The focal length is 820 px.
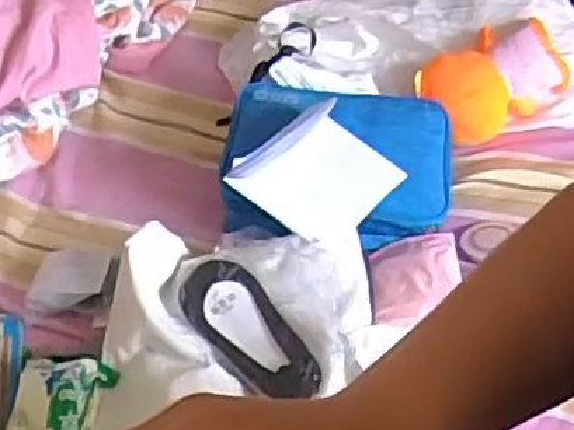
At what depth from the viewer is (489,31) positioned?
1.078 meters

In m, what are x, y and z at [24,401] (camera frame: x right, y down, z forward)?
(-0.270, 0.192, 0.854)

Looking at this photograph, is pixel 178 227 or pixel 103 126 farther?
pixel 103 126

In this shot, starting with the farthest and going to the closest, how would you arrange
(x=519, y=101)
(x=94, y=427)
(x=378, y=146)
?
(x=519, y=101)
(x=378, y=146)
(x=94, y=427)

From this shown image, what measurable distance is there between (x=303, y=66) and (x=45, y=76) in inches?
13.86

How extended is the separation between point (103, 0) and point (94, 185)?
0.947ft

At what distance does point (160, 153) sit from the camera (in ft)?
3.651

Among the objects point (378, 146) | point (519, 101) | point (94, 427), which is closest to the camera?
point (94, 427)

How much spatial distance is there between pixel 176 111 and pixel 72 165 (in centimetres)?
16.0

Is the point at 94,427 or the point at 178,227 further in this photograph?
the point at 178,227

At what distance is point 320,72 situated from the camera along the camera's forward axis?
3.502 ft

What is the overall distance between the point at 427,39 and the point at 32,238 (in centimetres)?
59.7

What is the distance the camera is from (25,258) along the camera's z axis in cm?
105.1

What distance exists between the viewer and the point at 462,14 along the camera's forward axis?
3.705ft

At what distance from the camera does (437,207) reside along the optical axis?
3.063 ft

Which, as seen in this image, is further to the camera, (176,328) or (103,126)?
(103,126)

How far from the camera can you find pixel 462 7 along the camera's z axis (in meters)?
1.131

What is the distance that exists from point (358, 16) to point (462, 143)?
24.2cm

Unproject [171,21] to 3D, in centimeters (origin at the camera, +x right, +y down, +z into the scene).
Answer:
(-17.5, -29.6, 126.7)

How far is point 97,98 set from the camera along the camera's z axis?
3.928ft

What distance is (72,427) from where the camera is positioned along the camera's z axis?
82.5 centimetres

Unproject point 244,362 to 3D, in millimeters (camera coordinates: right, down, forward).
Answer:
(-45, 157, 872)

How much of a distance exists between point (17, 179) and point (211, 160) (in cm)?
26.1
